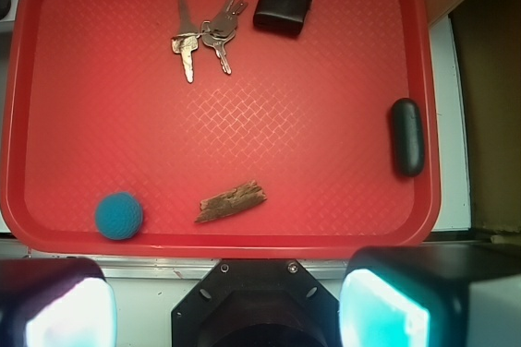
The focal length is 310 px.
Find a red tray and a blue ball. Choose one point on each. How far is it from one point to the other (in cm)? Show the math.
Red tray: pixel (306, 125), depth: about 30.9 cm
Blue ball: pixel (120, 215), depth: about 27.9 cm
Offset in the image plane: about 19.9 cm
Depth offset = 30.9 - 27.9 = 3.0 cm
Total distance = sqrt(offset in the image plane^2 + depth offset^2) = sqrt(19.9^2 + 3.0^2) = 20.1 cm
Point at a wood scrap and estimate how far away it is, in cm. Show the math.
Pixel: (233, 201)
Edge pixels: (197, 216), (262, 190)
Size in the image = sqrt((262 - 197)^2 + (216 - 190)^2) = 70 px
True size: about 6.7 cm
Distance from the camera = focal length * true size / size in the image = 310 * 6.7 / 70 = 29.7 cm
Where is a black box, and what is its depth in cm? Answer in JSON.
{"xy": [284, 6], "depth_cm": 30.3}
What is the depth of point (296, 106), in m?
0.31
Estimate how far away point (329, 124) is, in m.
0.31
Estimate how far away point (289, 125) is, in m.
0.31
